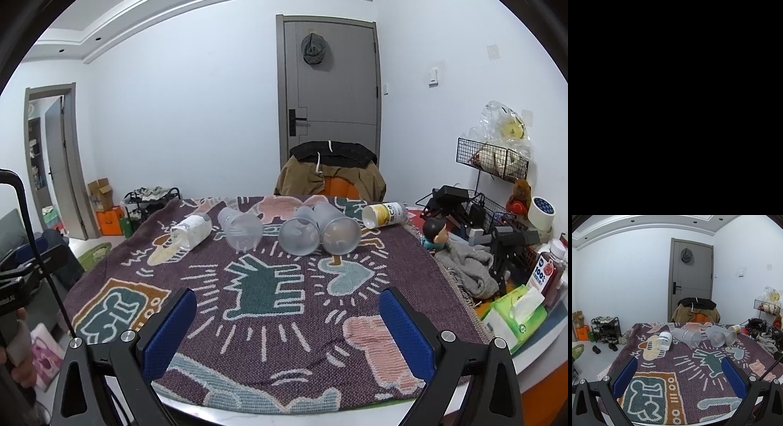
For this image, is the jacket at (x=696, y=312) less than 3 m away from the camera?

Yes

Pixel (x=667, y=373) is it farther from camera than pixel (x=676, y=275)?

No

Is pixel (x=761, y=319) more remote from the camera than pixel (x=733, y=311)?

No

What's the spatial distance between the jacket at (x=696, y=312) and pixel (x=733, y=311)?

0.59 m

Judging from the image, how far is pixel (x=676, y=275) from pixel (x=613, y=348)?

1.75 m

